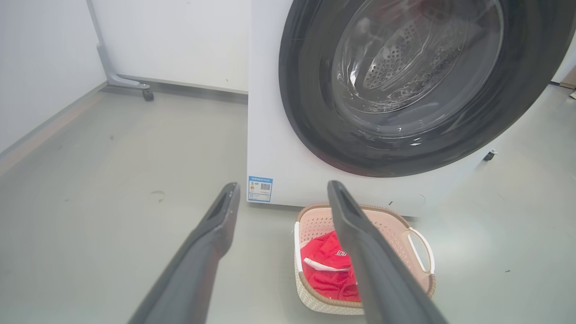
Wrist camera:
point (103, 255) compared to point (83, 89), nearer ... Point (103, 255).
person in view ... No.
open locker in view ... No.
